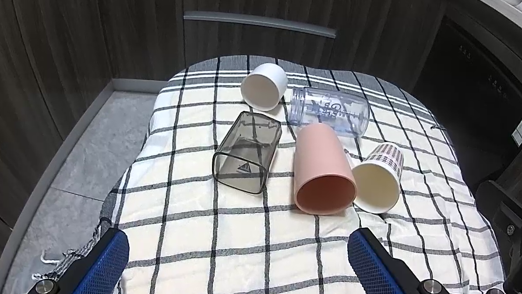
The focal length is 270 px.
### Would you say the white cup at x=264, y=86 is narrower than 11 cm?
yes

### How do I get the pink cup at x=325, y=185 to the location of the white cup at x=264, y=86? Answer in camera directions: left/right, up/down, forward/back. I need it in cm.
6.9 cm to the left, 14.7 cm up, 8.8 cm forward

